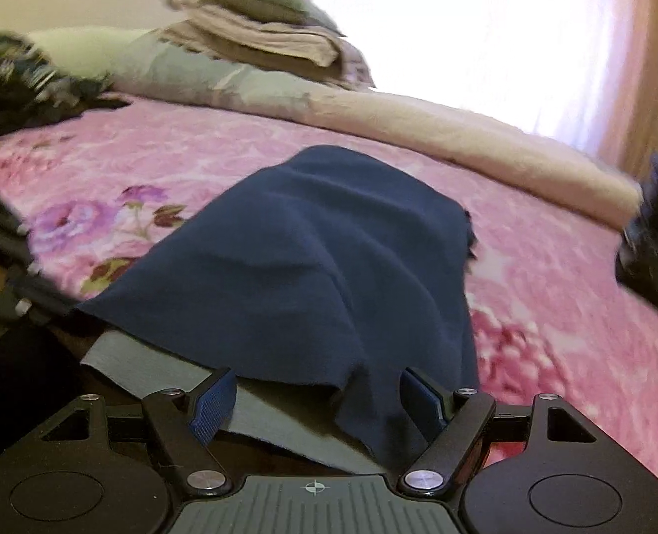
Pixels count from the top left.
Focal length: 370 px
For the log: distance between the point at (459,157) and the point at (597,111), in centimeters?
Around 141.3 centimeters.
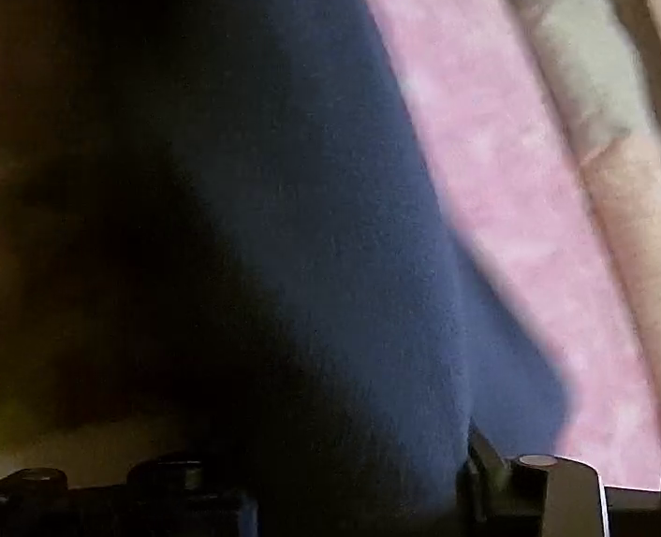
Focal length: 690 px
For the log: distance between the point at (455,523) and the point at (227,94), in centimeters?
Around 7.6 centimeters.
